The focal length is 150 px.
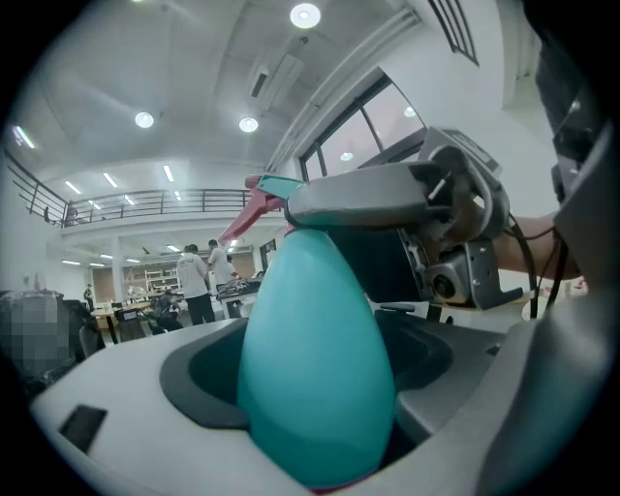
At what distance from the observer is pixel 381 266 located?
0.105 m

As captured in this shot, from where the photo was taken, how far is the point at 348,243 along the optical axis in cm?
11.0

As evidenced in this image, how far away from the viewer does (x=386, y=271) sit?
0.104 m

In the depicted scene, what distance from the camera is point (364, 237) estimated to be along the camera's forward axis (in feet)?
0.346

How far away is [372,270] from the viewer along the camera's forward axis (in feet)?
0.357

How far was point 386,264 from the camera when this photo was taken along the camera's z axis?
0.338ft

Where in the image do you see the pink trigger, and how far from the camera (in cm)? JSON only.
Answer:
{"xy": [254, 210], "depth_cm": 12.6}

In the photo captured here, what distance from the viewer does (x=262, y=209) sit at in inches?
4.96
